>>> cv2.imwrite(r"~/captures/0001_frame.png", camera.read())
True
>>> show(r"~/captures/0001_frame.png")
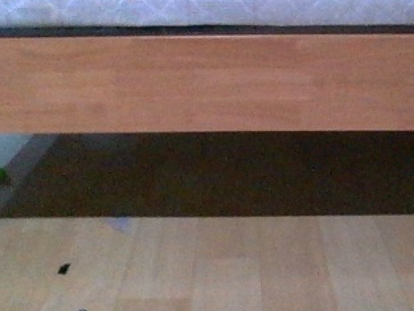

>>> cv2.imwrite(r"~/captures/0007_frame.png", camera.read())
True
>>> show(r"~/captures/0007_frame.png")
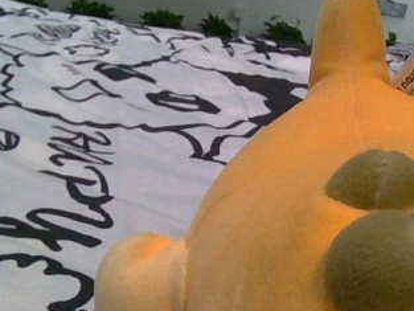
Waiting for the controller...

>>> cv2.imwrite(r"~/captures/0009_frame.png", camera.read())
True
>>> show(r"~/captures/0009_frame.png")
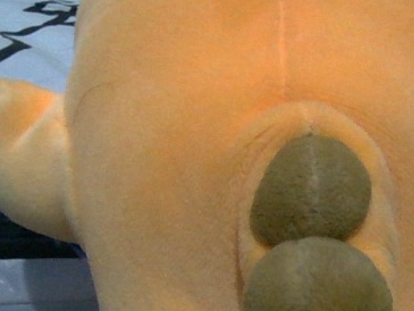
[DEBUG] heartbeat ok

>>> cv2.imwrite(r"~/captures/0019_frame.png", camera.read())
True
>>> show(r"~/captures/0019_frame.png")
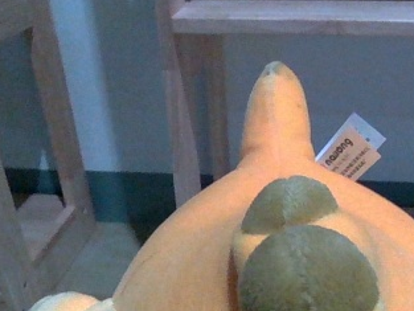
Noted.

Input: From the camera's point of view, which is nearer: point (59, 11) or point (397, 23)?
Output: Point (397, 23).
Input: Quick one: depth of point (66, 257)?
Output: About 98.5 cm.
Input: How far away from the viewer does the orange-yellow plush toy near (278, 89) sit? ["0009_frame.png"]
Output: 9.2 cm from the camera.
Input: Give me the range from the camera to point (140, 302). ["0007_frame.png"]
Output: It's about 15.4 cm away.
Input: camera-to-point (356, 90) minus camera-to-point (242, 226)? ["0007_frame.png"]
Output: My estimate is 6.4 cm.
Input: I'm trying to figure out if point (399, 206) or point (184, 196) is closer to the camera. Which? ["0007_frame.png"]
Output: Point (399, 206), I think.
